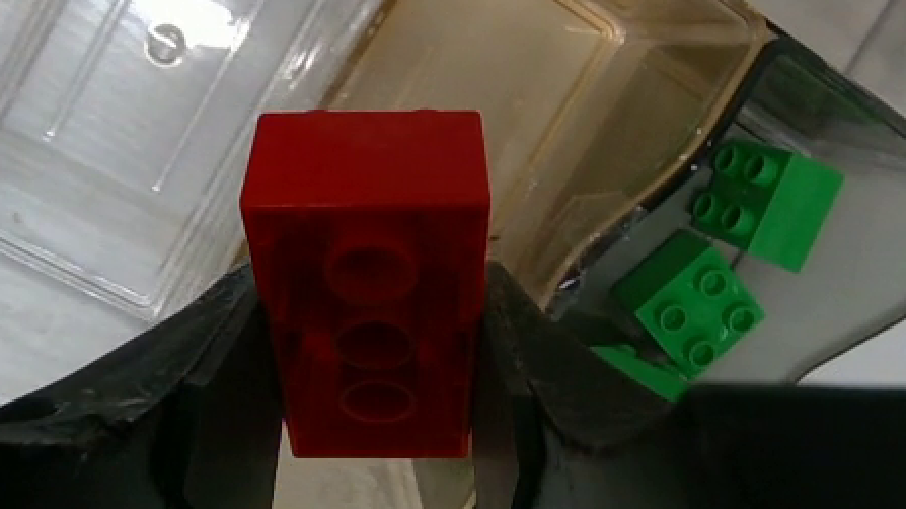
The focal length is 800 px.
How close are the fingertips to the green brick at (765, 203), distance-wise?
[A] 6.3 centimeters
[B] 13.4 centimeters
[B]
